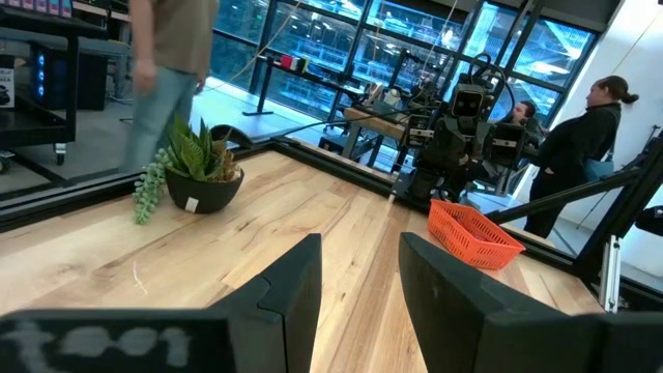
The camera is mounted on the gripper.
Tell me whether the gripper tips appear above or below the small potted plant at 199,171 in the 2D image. Below.
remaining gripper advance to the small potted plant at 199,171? 0.29 m.
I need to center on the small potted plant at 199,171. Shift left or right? Left.
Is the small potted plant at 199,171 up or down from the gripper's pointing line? Down.
